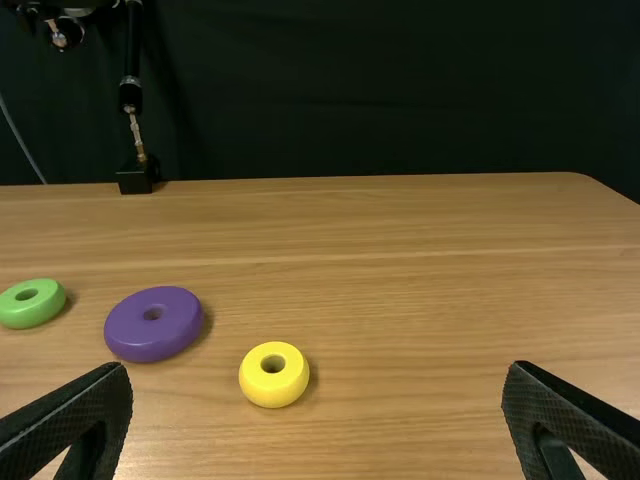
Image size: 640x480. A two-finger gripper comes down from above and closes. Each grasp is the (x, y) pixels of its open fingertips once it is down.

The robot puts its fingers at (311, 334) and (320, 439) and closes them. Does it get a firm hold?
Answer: No

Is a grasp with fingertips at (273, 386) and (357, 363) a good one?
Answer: No

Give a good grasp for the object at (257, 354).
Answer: [[225, 387], [322, 374]]

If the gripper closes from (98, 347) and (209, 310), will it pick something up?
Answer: Yes

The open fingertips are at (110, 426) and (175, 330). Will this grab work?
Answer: No

